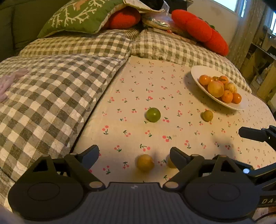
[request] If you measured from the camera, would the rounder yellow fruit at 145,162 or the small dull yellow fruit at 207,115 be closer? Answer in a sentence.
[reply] That would be the rounder yellow fruit.
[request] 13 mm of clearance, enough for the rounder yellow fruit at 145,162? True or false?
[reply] False.
